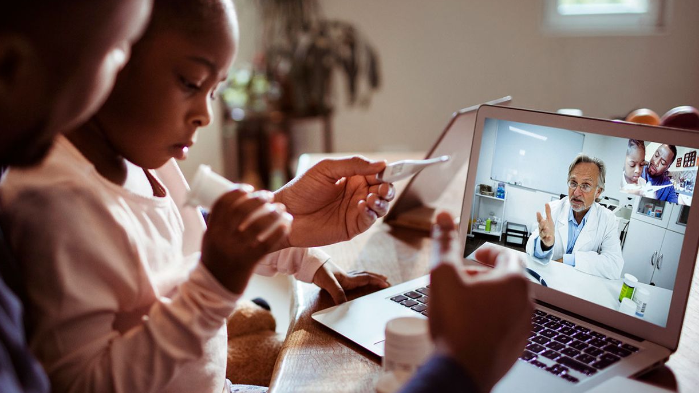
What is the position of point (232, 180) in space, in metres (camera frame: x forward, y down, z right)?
(3.27, -0.10, -0.70)

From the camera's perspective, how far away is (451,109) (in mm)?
3323

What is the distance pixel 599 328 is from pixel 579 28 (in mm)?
2583

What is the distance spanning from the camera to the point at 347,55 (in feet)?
10.2

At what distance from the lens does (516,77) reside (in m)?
3.10

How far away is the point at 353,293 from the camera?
37.3 inches

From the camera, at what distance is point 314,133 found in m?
3.46

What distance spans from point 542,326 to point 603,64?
8.34ft

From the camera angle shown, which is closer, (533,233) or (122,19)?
(122,19)

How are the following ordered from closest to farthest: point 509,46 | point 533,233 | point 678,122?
1. point 533,233
2. point 678,122
3. point 509,46

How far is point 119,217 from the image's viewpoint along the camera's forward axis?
613mm

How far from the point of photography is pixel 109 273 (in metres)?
0.58

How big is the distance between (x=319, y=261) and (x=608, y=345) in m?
0.47

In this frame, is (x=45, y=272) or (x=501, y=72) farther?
(x=501, y=72)

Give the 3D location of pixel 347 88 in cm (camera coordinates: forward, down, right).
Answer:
(350, -69, -1)

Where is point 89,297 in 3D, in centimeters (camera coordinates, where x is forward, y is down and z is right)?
(55, 10, -26)

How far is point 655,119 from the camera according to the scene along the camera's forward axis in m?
1.11

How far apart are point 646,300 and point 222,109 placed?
110 inches

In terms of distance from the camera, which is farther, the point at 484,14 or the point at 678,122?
the point at 484,14

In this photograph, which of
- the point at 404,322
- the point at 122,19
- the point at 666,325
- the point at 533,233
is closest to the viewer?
the point at 122,19

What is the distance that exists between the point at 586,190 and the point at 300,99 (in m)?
2.51

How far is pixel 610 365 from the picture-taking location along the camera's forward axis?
69cm

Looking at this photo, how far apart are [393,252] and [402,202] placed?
0.21 m
